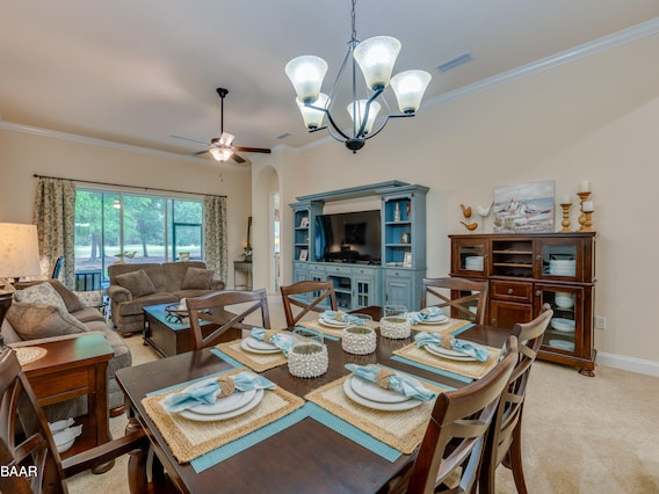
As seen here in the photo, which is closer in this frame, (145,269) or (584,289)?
(584,289)

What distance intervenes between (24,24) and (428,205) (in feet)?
15.0

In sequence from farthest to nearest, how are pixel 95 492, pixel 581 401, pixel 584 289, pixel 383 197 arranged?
pixel 383 197 → pixel 584 289 → pixel 581 401 → pixel 95 492

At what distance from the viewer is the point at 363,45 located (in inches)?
72.3

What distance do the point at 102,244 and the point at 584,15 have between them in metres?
7.29

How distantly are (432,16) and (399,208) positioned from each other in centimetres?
232

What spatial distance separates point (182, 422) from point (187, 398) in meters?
0.07

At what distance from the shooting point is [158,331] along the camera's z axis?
327 centimetres

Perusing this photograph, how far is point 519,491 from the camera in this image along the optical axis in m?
1.53

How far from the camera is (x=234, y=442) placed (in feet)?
2.62

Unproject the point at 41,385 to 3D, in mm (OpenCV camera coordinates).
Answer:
(-1434, 689, 1542)

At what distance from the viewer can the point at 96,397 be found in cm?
173

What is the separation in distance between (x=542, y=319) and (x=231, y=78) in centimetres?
378

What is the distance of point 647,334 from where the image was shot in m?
3.04

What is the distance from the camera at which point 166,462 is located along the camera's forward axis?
76 centimetres

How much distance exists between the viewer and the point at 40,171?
512 cm

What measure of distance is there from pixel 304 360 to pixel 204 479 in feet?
1.72

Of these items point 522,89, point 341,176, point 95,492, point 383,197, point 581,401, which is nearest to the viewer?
point 95,492

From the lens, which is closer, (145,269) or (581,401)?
(581,401)

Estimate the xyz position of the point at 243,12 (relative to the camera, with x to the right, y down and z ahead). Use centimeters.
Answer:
(-72, -193, 263)

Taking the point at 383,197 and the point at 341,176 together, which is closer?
the point at 383,197

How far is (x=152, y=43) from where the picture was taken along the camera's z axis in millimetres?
2990

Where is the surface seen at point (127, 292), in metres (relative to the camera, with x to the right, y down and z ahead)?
(-2.66, 0.60, 4.11)
